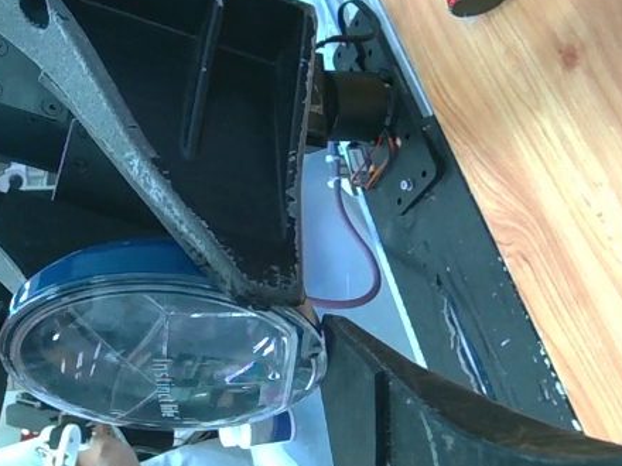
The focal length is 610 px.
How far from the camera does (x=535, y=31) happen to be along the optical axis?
439 mm

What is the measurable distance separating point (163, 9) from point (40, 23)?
1.28 inches

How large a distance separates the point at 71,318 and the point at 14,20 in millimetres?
66

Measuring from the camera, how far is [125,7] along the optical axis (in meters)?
0.143

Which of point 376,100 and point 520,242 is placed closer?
point 520,242

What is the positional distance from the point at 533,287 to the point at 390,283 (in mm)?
159

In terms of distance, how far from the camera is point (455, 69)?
0.508m

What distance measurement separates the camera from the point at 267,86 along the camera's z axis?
0.152m

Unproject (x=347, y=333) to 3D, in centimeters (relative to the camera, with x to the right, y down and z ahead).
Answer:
(0.7, 2.0, 12.6)

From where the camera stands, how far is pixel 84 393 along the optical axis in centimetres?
13.4

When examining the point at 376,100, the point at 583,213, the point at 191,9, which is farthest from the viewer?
the point at 376,100

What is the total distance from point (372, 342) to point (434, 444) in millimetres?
41

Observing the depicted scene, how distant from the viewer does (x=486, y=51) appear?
478 mm

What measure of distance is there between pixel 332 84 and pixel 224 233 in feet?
1.460

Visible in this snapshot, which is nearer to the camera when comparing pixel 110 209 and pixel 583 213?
pixel 110 209

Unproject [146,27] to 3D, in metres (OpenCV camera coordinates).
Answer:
(-0.040, -0.050, 0.144)

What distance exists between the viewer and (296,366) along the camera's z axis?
0.133m

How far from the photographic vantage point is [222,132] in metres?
0.133

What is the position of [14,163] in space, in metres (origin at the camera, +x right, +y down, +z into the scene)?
(-0.103, -0.025, 0.198)

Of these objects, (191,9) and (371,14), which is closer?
(191,9)

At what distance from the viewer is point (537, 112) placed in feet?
1.441

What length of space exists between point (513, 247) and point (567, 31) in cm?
14.4

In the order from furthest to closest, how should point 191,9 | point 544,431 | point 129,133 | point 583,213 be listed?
point 583,213
point 191,9
point 129,133
point 544,431
